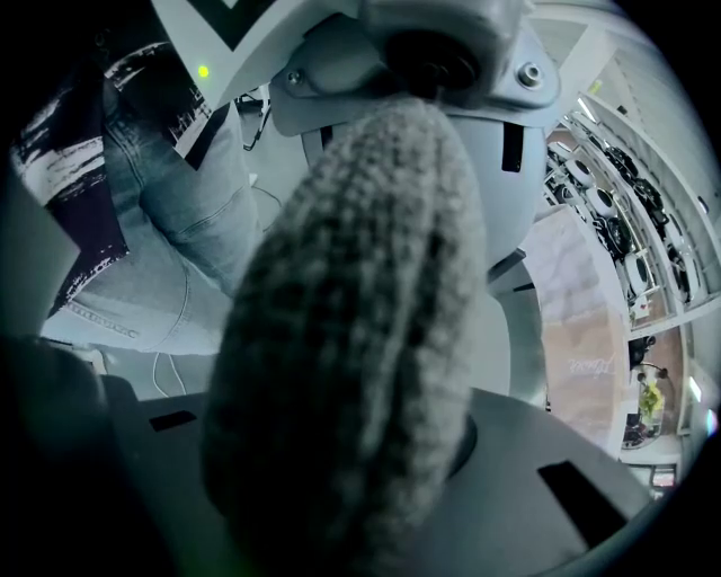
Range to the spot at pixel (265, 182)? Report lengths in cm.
105.4

